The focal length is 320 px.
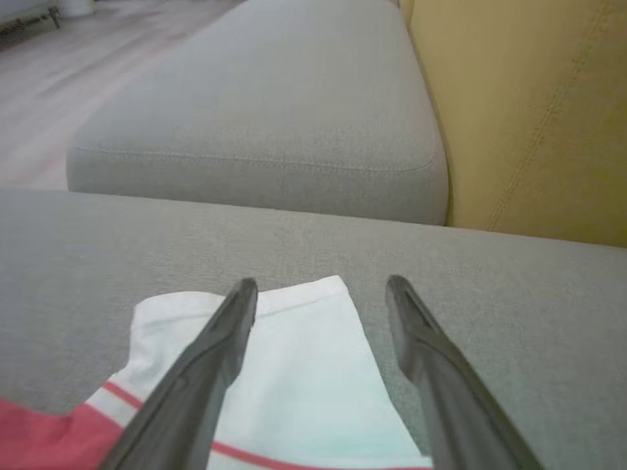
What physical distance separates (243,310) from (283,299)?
113 millimetres

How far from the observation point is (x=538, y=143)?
1.037 feet

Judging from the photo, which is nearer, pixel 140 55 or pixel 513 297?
pixel 513 297

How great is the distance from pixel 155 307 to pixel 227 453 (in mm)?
88

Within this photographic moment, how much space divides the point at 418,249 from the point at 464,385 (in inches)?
7.66

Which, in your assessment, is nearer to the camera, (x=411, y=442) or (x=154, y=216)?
(x=411, y=442)

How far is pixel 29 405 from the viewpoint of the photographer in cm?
15.1

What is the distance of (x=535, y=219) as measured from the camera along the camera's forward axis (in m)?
0.358

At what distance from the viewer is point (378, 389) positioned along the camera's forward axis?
0.158 metres

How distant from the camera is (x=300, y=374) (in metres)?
0.162

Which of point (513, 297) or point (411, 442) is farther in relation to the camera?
point (513, 297)

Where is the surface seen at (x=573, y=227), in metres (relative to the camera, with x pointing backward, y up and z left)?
(-0.348, 0.009, -0.286)

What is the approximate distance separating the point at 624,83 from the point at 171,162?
18.65 inches

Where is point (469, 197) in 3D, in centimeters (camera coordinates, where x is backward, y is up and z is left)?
(-41.6, 4.8, -20.1)

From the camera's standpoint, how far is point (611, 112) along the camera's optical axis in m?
0.272

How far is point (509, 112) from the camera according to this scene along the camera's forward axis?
33.9 centimetres

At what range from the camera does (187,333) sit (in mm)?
168

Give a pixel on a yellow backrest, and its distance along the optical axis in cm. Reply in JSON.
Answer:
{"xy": [584, 117], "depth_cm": 28.2}
